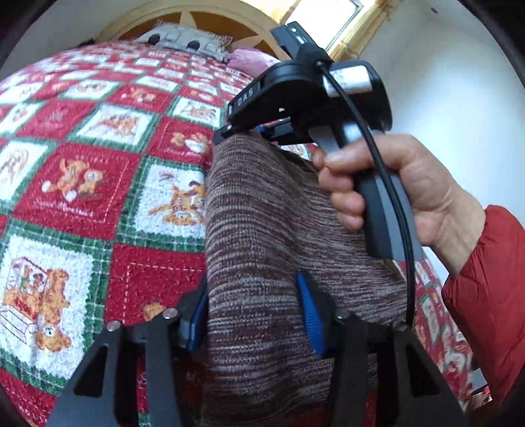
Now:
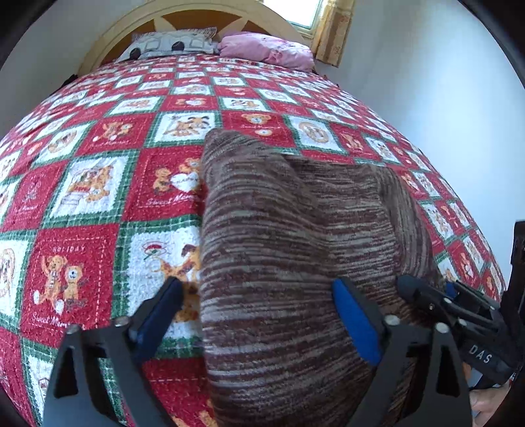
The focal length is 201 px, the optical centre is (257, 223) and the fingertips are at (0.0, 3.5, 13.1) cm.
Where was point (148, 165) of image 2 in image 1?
[168, 126]
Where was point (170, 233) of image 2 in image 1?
[181, 170]
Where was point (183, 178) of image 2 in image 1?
[194, 143]
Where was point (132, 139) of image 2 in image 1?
[155, 106]
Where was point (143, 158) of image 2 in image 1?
[164, 121]
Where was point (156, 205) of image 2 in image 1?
[172, 152]
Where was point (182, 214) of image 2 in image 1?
[192, 163]
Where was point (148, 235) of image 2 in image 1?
[164, 167]
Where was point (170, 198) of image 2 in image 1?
[184, 151]
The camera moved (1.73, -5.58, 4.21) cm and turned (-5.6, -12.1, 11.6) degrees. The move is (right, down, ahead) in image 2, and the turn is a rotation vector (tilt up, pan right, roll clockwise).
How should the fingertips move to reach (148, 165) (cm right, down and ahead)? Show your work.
Same point in image 1: (168, 126)
Lens distortion: too large to triangulate
Estimated depth ≈ 15.4 cm
Right of the camera ≈ -9.7 cm
Down from the camera ≈ -5.2 cm
From the fingertips = (right, down, depth) - fingertips = (-9.7, -5.2, 15.4) - (0.0, 3.5, 13.1) = (-9.7, -8.7, 2.3) cm
Would closing now pinch that exact spot? no
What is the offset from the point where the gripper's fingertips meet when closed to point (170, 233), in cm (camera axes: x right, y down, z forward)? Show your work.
Same point in image 1: (181, 170)
Lens distortion: small
With the camera's turn undone = (181, 170) rotated by (5.6, 12.1, -11.6) degrees = (214, 164)
Disparity in y = 164 - 233 = -69 px
Pixels from centre = 164 - 223 = -59 px
Depth = (focal length × move down - pixels from centre × move ahead) / disparity = (201 × (-5.58) - (-59) × 4.21) / (-69) = (-1121.58 - (-248.39)) / (-69) = -873.19 / (-69) = 12.7 cm
Right of the camera ≈ -5.9 cm
Down from the camera ≈ 0.6 cm
From the fingertips = (right, down, depth) - fingertips = (-5.9, 0.6, 12.7) - (0.0, 3.5, 13.1) = (-5.9, -2.9, -0.4) cm
Would closing now pinch that exact spot? no
